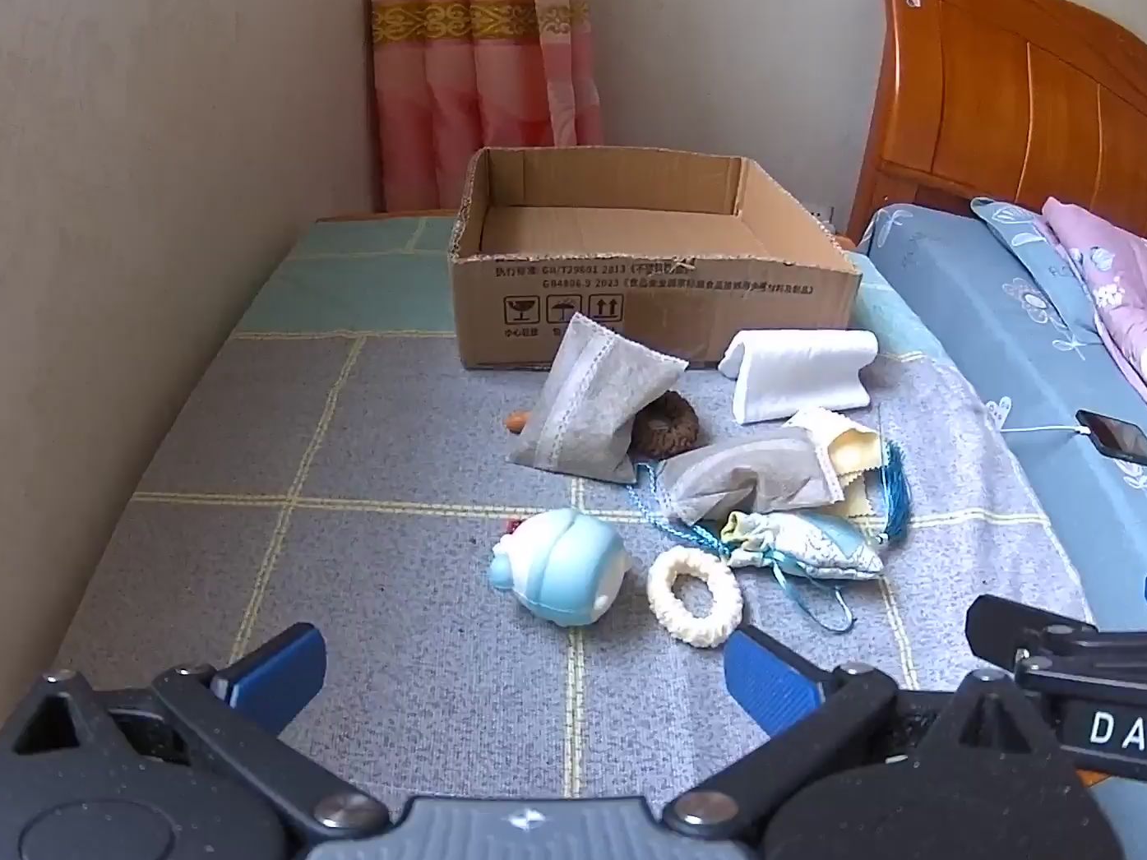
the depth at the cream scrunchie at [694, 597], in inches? 10.1 in
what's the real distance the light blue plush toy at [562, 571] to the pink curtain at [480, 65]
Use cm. 75.5 cm
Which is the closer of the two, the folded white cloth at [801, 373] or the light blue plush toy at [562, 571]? the light blue plush toy
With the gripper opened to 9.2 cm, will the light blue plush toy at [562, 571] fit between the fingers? yep
